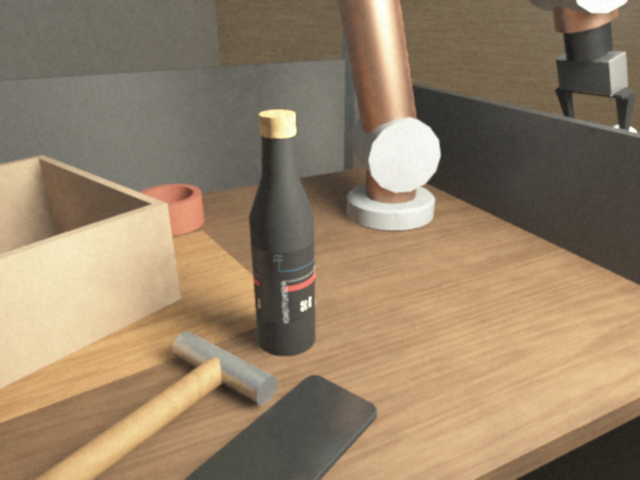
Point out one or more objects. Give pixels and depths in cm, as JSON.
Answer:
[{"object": "hammer", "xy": [167, 407], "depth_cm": 40.7}]

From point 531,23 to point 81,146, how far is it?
3.280 meters

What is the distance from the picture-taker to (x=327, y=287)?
61.7 cm

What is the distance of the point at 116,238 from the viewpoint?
1.668 ft

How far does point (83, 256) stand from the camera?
486mm

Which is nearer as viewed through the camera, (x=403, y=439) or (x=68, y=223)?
(x=403, y=439)

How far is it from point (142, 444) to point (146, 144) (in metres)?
0.778

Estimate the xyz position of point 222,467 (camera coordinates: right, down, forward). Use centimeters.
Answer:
(-7.2, 16.7, 37.1)

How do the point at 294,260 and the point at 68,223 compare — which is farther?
the point at 68,223

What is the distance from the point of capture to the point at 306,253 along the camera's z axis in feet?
1.511

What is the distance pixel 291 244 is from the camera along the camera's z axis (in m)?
0.447

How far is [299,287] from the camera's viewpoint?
0.469m

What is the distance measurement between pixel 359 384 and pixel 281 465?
0.115 metres

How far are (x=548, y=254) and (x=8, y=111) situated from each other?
947 millimetres

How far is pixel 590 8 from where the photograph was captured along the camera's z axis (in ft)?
2.171

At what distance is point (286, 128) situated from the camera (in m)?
0.418

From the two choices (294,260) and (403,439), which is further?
(294,260)

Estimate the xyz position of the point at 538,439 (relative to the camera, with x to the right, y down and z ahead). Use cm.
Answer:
(17.4, 15.9, 40.3)
